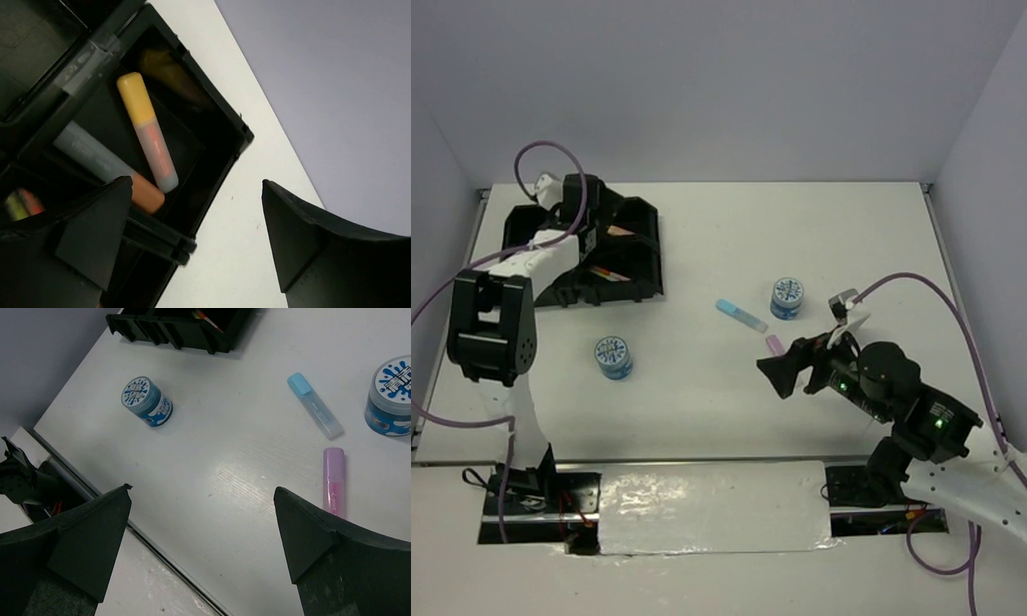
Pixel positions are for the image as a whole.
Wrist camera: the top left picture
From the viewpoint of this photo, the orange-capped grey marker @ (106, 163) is 7.8 inches away.
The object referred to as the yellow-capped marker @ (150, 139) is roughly 4.7 inches long.
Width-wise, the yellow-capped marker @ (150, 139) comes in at 0.9 inches.
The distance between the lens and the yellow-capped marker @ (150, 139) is 9.2 inches.
